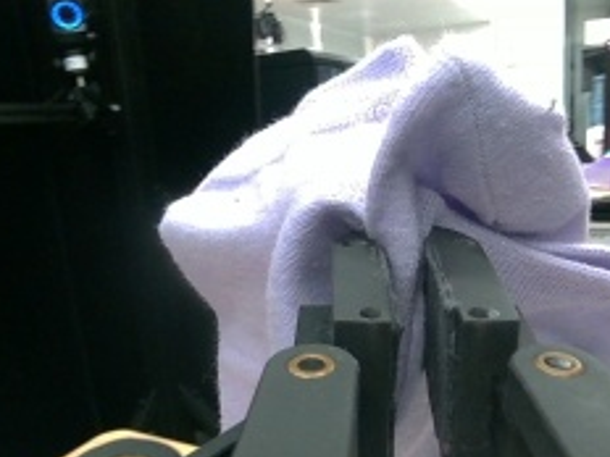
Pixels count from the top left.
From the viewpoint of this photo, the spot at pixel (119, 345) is 1.3 m away.
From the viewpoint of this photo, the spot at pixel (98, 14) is 1.2 m away.
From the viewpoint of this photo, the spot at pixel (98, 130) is 1.3 m away.
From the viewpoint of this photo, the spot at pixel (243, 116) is 1.2 m away.
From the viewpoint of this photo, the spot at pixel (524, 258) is 0.1 m away.
